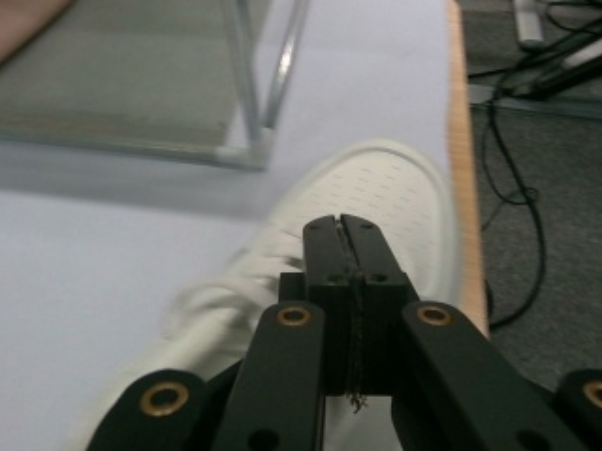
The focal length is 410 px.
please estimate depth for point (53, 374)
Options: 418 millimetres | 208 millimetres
208 millimetres
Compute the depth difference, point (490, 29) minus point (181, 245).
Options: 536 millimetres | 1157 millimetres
1157 millimetres
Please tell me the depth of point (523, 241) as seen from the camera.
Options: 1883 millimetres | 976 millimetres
976 millimetres
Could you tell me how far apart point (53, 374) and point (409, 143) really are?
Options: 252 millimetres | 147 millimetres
252 millimetres
